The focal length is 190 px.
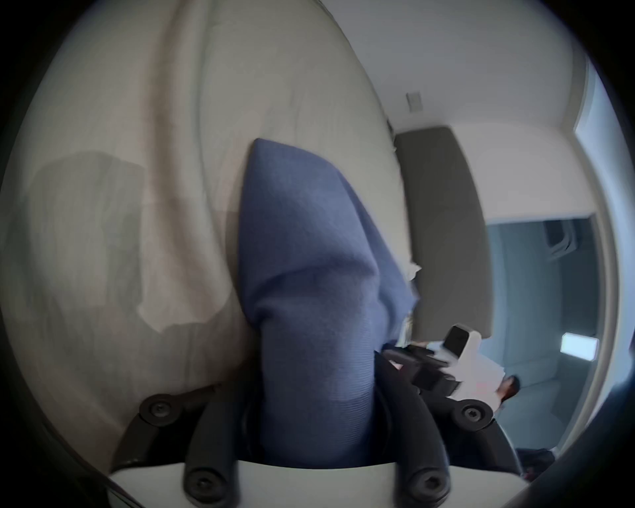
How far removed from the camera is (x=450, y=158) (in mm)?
964

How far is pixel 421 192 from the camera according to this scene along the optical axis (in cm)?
106.7

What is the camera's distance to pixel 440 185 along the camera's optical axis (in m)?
0.992

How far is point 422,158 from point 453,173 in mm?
263

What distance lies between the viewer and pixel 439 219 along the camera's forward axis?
0.972 metres

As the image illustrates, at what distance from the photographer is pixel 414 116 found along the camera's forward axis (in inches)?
41.99

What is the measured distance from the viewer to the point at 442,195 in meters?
0.979

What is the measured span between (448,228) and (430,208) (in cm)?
17.3

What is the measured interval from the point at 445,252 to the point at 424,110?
1081 millimetres

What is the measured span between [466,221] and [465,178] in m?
0.301

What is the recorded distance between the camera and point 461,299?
817 mm

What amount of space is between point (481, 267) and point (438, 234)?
0.320 m

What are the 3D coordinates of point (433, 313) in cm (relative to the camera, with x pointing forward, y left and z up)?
(89.4, -64.3, -32.4)

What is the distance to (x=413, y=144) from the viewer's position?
45.21 inches

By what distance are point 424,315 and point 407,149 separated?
1.160 meters

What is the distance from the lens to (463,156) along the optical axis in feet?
2.978

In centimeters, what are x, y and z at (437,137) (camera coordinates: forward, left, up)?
(104.0, -88.7, 87.3)

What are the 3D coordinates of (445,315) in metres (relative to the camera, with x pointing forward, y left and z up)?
(0.849, -0.703, -0.332)

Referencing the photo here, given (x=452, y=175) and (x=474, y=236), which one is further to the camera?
(x=452, y=175)
